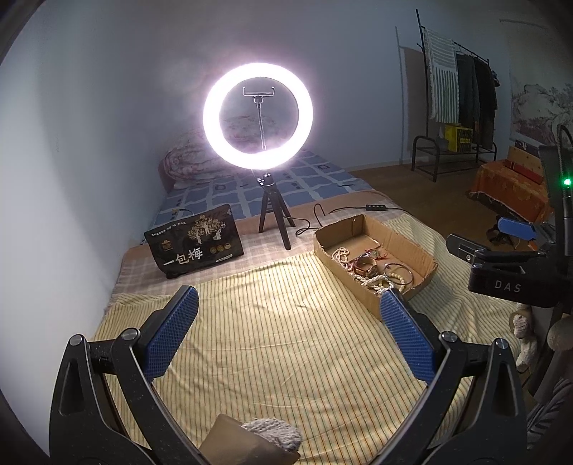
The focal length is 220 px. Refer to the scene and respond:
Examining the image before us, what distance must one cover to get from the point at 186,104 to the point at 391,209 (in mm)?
1568

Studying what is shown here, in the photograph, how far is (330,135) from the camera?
1834 mm

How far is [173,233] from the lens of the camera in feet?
1.626

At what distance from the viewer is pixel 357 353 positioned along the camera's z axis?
31.5cm

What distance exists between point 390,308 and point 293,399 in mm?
280

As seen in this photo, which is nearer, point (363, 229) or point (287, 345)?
point (287, 345)

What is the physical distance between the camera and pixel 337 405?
242 mm

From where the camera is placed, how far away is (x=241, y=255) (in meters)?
0.587

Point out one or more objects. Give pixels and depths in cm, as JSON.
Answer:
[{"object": "black snack bag", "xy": [195, 245], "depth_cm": 52.7}, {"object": "tripod", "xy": [271, 196], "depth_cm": 57.2}]

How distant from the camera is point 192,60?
120.1cm

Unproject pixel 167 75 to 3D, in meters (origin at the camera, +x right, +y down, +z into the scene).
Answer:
(-0.902, -1.140, 1.197)

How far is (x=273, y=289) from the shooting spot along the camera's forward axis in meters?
0.469

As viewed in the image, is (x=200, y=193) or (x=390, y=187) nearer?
(x=200, y=193)

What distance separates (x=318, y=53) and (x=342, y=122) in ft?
2.242

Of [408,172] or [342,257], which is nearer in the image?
[342,257]

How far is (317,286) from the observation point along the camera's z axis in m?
0.462

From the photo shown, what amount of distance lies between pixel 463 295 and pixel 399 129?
83.32 inches

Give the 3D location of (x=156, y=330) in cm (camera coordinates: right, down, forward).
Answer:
(-5.3, 4.3, 7.1)
